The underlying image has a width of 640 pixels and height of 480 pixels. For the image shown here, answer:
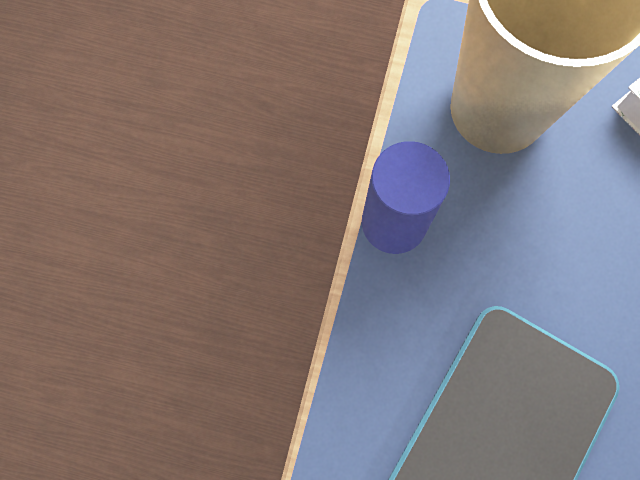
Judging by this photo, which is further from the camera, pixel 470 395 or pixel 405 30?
pixel 405 30

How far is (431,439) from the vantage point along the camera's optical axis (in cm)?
35.0

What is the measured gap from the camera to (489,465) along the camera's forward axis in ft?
1.140

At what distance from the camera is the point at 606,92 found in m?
0.408

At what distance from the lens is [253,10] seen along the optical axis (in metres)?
1.228

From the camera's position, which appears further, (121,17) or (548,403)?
(121,17)

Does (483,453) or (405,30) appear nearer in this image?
(483,453)

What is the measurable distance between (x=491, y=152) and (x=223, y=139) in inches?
32.03

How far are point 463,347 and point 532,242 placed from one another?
0.068 metres

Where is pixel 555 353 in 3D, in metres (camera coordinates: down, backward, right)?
(0.054, -0.362, 0.113)

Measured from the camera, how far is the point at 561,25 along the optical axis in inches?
14.23

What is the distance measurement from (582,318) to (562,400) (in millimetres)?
44

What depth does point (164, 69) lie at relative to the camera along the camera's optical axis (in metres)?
1.198

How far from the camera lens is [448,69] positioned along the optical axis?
411 millimetres

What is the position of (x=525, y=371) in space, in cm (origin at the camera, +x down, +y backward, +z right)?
(6.3, -35.9, 9.8)

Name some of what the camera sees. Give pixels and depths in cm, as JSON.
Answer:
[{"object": "cylinder", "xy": [404, 196], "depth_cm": 32.1}]

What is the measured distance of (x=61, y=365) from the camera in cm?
107.2

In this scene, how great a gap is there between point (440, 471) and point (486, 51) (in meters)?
0.188
